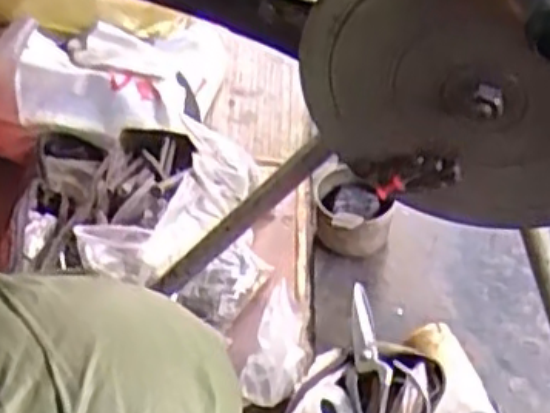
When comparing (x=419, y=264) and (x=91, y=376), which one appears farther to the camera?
(x=419, y=264)

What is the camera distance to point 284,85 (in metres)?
1.084

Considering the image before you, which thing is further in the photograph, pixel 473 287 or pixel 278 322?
pixel 473 287

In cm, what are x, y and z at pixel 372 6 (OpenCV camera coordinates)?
(4.5, -9.3, 41.9)

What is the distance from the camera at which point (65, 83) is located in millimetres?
872

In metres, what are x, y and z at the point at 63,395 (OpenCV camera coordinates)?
(-0.075, 0.067, 0.317)

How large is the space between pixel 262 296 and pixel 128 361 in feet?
1.446

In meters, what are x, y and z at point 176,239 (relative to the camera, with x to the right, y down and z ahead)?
(-0.081, 0.027, 0.732)

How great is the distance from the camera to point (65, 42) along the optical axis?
90.5 centimetres

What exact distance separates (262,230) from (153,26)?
26.4 cm

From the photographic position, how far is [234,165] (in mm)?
771

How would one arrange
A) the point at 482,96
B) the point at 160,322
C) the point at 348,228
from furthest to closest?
1. the point at 348,228
2. the point at 482,96
3. the point at 160,322

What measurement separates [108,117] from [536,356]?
471 millimetres

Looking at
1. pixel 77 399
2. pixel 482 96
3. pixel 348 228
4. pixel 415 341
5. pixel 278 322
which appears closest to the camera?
pixel 77 399

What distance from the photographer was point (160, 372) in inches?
13.05

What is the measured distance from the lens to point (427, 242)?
91.5 cm

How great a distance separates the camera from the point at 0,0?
822mm

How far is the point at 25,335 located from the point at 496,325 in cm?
63.3

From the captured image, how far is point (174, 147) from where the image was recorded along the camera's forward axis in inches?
32.01

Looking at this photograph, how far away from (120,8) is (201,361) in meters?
0.677

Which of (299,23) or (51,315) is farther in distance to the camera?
(299,23)

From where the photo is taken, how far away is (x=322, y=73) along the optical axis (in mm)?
426

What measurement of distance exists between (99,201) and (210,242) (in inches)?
8.97
